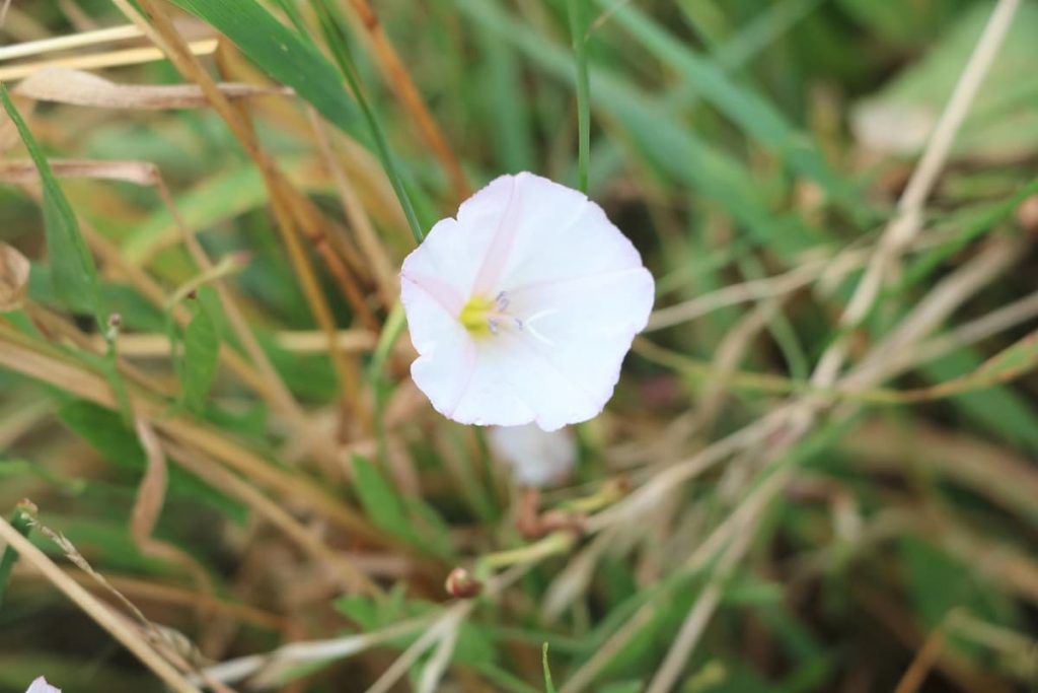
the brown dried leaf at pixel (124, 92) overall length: 2.6 centimetres
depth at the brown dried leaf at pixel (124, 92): 16.8 centimetres
